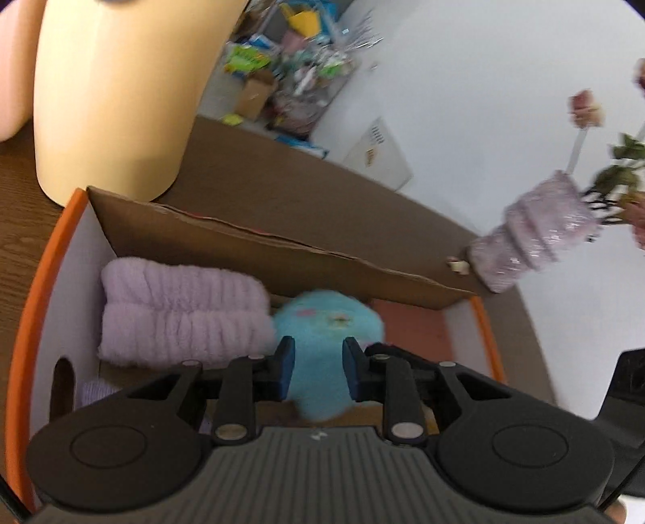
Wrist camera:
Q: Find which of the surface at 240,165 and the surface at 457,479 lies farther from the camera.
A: surface at 240,165
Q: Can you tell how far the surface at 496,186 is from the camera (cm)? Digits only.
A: 73.1
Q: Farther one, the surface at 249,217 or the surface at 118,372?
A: surface at 249,217
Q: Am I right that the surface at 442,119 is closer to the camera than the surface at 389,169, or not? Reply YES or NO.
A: YES
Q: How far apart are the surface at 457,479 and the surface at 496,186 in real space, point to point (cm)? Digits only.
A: 88.2
